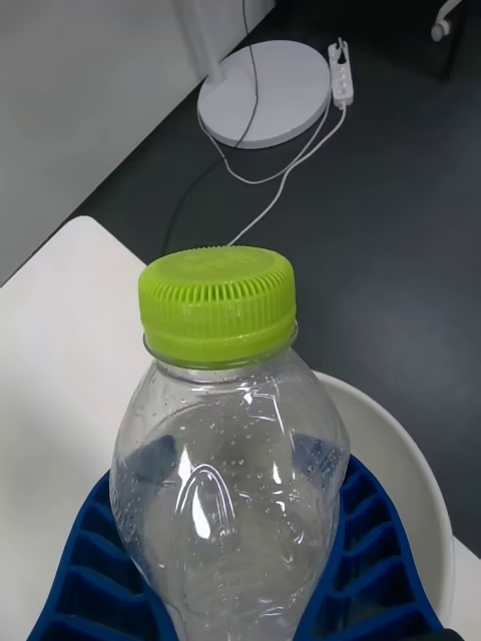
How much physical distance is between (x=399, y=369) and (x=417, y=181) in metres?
0.68

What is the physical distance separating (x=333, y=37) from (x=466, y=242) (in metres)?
1.16

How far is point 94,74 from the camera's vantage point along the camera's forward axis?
1402mm

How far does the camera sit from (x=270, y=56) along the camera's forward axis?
1.68m

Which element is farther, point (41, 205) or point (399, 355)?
point (41, 205)

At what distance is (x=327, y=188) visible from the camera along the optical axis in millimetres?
1431

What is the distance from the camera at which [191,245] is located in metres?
1.47

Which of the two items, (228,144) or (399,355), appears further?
(228,144)

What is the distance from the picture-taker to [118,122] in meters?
1.58

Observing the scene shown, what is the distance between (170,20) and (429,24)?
107.5 centimetres

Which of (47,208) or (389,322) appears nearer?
(389,322)

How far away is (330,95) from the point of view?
5.118 ft

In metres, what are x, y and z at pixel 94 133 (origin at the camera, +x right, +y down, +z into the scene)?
(-0.554, -0.746, 1.530)

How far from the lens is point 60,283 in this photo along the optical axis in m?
0.64

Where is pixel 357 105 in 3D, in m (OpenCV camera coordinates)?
(0.481, -0.869, 1.551)

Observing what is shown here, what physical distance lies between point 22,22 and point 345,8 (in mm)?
1403

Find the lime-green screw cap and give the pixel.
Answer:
(218, 308)

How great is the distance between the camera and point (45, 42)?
123.4 cm
